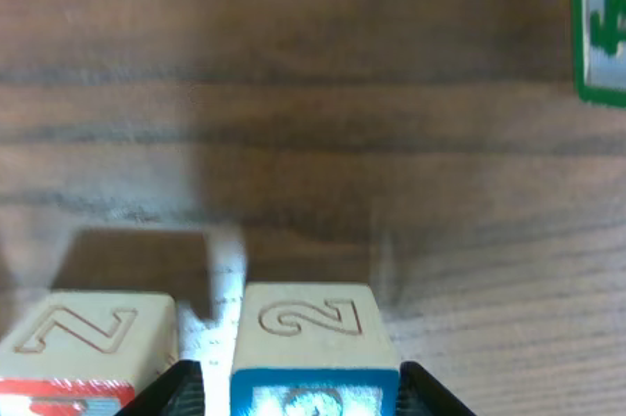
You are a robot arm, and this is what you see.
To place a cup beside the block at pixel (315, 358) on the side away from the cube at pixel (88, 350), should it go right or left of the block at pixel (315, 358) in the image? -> right
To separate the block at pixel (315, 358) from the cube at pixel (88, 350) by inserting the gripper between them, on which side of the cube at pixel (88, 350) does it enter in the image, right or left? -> right
